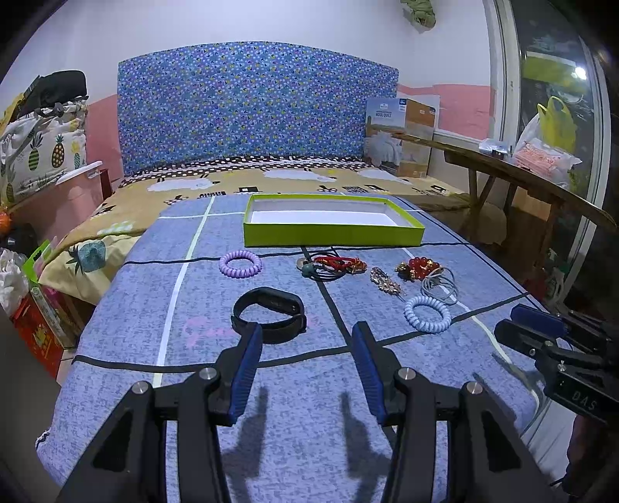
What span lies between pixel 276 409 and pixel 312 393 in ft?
0.090

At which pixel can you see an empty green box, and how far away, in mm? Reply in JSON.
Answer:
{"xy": [332, 228], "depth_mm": 323}

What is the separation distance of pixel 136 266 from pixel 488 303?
18.13 inches

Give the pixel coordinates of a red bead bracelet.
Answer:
(419, 266)

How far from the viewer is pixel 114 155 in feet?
3.334

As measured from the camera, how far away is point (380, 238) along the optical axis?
1.118ft

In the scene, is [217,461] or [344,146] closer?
[217,461]

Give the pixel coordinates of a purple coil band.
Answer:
[240,263]

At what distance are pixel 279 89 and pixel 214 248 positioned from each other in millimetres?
1395

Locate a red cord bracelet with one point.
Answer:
[336,264]

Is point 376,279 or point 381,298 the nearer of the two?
point 381,298

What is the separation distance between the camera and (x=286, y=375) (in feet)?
0.521

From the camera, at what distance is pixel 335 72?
1.211 meters

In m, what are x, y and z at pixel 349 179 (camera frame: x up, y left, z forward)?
(0.421, -0.212, 1.093)

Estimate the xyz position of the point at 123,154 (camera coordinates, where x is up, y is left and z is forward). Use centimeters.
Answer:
(70.4, 115.1, 105.3)

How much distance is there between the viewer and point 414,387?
6.7 centimetres

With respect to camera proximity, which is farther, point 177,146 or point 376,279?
point 177,146

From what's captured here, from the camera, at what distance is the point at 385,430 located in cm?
12.2

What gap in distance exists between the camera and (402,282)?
0.273 metres

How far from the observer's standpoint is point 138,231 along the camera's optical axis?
501 millimetres

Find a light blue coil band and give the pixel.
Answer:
(426, 313)

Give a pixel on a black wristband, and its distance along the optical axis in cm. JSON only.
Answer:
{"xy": [269, 313], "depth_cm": 21.5}

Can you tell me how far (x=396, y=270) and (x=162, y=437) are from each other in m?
0.295
